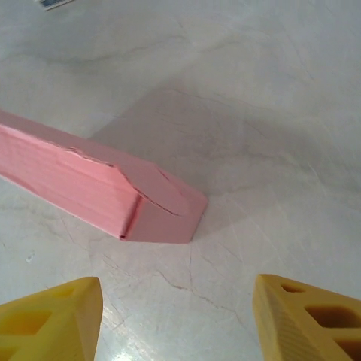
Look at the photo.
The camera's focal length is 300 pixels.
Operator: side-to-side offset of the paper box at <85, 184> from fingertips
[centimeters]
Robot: 5.0 cm to the left to line up with the paper box at <85, 184>.
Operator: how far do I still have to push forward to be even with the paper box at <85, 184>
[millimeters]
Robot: The paper box at <85, 184>: 80 mm.
